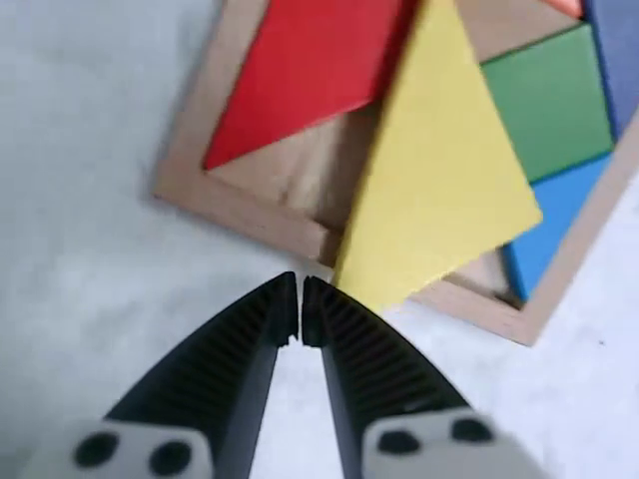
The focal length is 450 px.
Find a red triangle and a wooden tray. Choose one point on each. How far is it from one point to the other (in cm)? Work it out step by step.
Red triangle: at (301, 69), depth ≈ 14.6 cm
Wooden tray: at (230, 205), depth ≈ 15.2 cm
Offset across the image ≈ 4.9 cm
Depth offset = 15.2 − 14.6 = 0.6 cm
Total distance = √(offset across the image² + depth offset²) = √(4.9² + 0.6²) = 4.9 cm
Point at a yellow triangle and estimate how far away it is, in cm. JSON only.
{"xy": [439, 171], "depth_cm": 15.0}
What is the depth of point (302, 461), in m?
0.174
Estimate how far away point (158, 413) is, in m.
0.084
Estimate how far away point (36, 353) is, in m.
0.154
